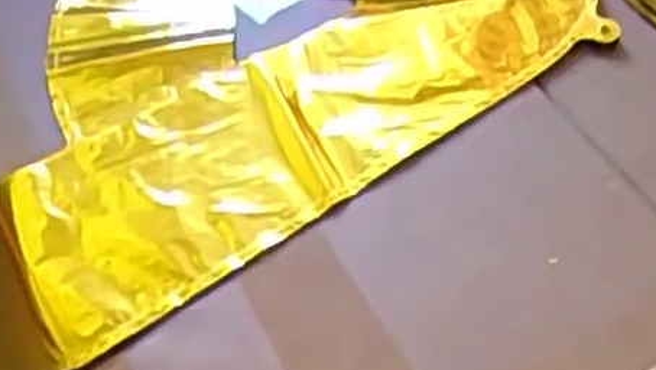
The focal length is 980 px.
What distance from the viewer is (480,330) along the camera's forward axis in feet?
1.276

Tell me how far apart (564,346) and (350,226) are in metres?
0.107

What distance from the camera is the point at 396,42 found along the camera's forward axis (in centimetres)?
49.4

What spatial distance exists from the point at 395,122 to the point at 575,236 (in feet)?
0.350

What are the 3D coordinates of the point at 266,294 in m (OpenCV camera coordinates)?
(-0.025, 0.044, 0.412)

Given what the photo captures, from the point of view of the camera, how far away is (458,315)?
393 millimetres

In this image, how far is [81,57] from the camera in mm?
537

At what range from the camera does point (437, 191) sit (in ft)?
1.435

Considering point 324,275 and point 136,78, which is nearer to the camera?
point 324,275

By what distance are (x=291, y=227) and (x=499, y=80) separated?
0.136m

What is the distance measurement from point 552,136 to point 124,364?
214 millimetres

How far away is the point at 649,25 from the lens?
0.514 meters

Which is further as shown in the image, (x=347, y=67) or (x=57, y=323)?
(x=347, y=67)

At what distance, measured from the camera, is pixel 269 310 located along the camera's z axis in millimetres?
407

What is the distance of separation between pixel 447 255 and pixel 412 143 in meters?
0.071

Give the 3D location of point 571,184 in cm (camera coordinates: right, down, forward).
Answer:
(10.9, 0.0, 43.7)

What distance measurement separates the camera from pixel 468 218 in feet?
1.390

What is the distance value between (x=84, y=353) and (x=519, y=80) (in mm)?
242

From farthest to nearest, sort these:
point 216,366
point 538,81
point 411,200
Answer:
1. point 538,81
2. point 411,200
3. point 216,366

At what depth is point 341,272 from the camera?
1.358 feet

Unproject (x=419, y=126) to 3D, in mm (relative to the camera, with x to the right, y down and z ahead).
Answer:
(44, -28, 471)

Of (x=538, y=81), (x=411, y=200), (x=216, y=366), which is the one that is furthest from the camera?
(x=538, y=81)

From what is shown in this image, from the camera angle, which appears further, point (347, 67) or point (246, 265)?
point (347, 67)
